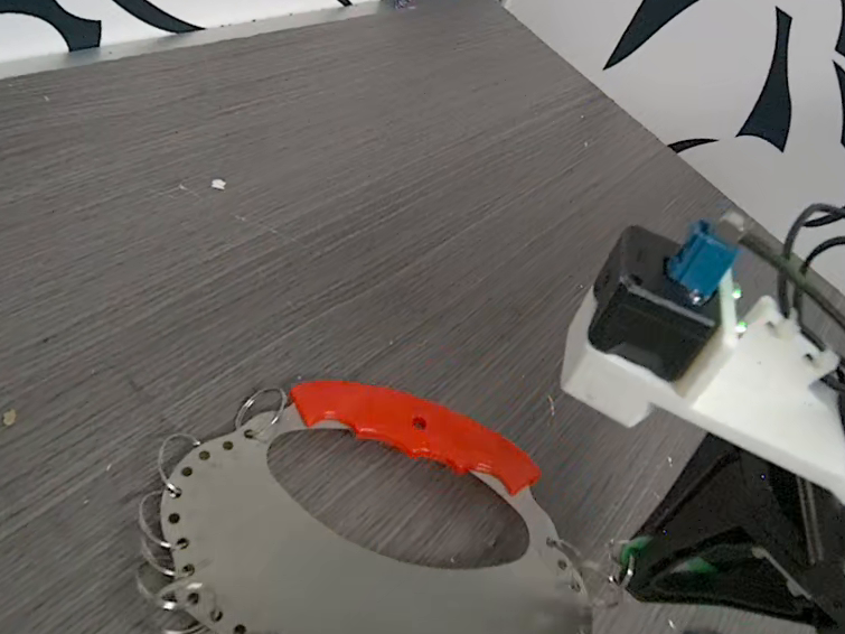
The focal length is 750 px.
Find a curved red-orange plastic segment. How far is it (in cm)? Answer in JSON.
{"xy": [392, 417], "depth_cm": 34.6}
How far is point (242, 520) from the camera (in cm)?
29.3
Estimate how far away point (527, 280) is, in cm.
46.5
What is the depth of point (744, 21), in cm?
66.5
